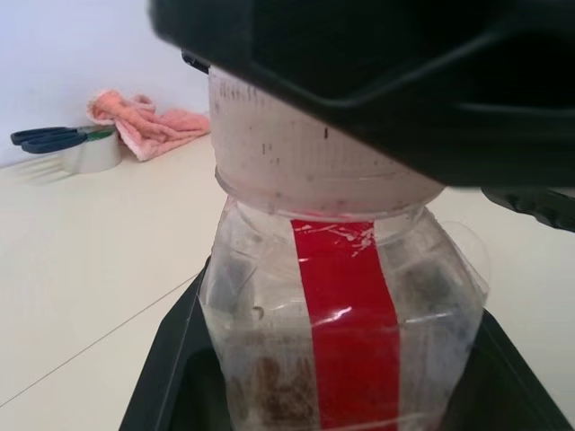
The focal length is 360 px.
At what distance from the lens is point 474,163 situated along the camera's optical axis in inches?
2.42

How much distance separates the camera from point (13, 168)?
0.503 metres

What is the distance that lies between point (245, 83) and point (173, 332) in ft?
0.158

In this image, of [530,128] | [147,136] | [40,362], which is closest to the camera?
[530,128]

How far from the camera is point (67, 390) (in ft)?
0.747

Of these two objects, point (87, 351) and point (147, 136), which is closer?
point (87, 351)

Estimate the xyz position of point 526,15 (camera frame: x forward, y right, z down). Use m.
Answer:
(0.041, 0.028, -0.024)

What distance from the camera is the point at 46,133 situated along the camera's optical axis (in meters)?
0.467

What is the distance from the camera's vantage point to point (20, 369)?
0.780 feet

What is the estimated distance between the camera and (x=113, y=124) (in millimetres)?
518

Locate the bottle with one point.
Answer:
[346, 323]

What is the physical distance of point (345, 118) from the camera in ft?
0.202

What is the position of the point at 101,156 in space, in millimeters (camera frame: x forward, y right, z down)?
(499, -262, -88)

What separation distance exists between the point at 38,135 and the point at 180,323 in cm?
51.6

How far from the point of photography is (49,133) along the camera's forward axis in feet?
1.536

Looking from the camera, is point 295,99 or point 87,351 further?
point 87,351

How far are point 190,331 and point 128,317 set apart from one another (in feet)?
0.820
